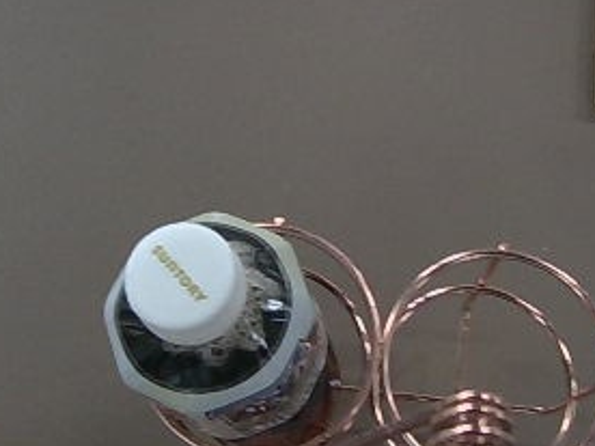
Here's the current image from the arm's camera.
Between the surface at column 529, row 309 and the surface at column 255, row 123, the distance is 7.0 in.
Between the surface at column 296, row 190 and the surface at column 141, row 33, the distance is 5.0 in.
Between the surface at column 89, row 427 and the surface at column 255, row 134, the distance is 6.8 in.
